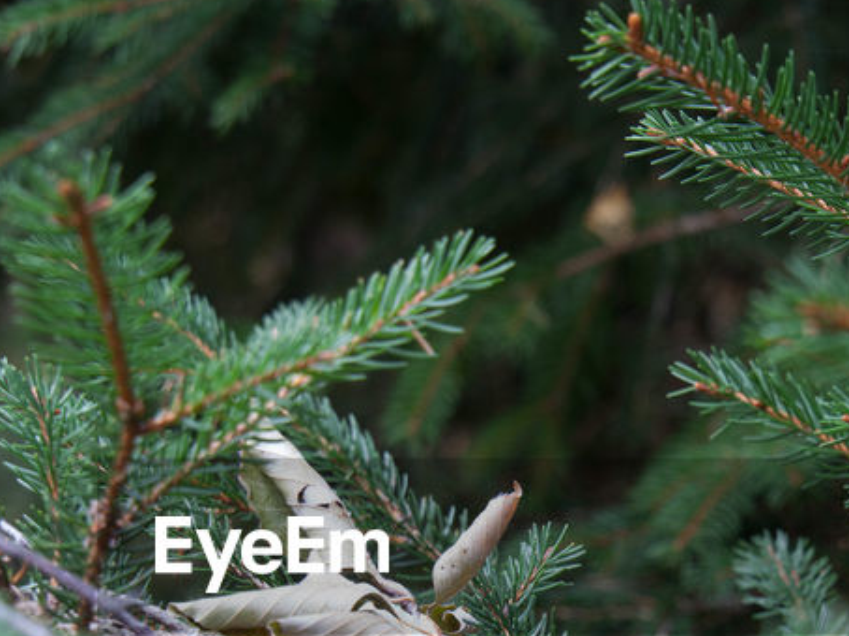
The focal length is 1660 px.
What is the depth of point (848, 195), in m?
0.415
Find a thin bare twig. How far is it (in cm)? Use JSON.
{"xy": [23, 558], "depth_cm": 33.7}
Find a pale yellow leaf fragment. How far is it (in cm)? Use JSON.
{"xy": [318, 618], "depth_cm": 40.4}
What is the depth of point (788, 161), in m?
0.416
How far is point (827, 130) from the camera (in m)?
0.413
